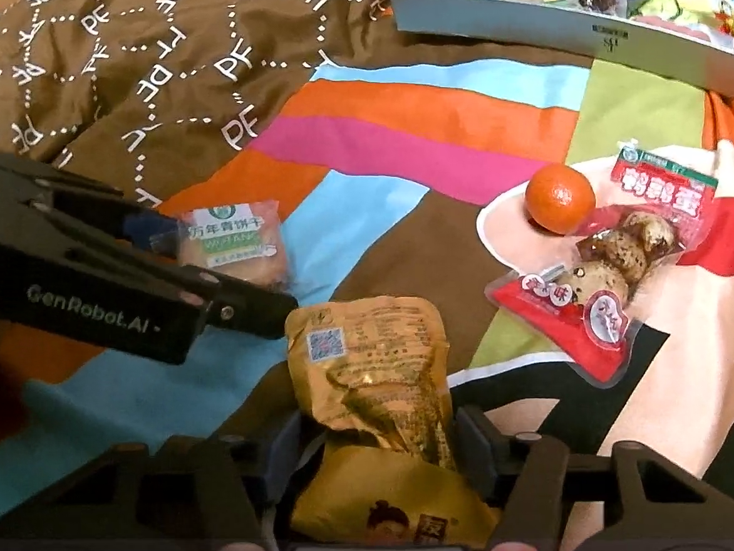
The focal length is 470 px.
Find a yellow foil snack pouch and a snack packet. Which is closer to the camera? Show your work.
Yellow foil snack pouch: pixel (366, 363), depth ~ 14.2 cm
Snack packet: pixel (578, 300), depth ~ 17.2 cm
Depths: 14.2 < 17.2
Closer: yellow foil snack pouch
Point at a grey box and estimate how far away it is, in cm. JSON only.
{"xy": [414, 14], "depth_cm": 29.4}
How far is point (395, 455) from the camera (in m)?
0.121
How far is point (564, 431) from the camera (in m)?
0.142
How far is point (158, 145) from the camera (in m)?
0.263
